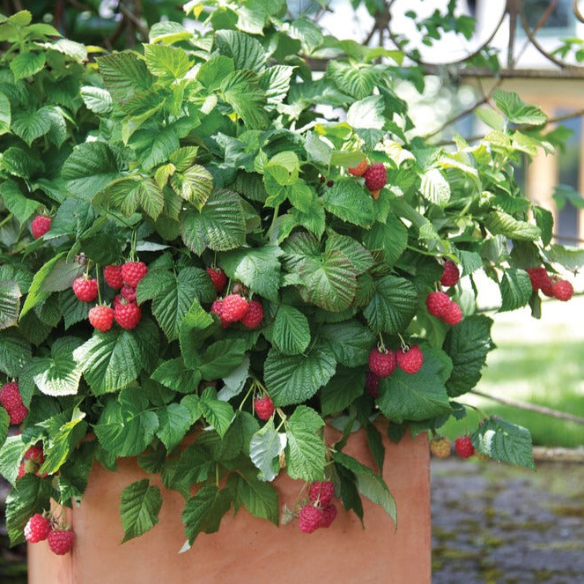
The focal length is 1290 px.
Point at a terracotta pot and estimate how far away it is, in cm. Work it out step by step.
Pixel: (254, 536)
Edge pixels: (28, 554), (430, 526)
Apparent size = √((430 − 28)² + (554 − 526)²) = 403 px
Actual size ≈ 38.3 cm
Depth = focal length × actual size ÷ apparent size = 1290 × 38.3 ÷ 403 = 122.6 cm
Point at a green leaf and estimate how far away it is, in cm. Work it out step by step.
Pixel: (468, 352)
Edge pixels: (456, 395), (476, 315)
Apparent size = √((476 − 456)² + (395 − 315)²) = 82 px
Actual size ≈ 8.1 cm
Depth = focal length × actual size ÷ apparent size = 1290 × 8.1 ÷ 82 = 127.4 cm
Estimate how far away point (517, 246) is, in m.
1.275
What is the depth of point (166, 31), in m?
1.288
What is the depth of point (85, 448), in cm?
118.5
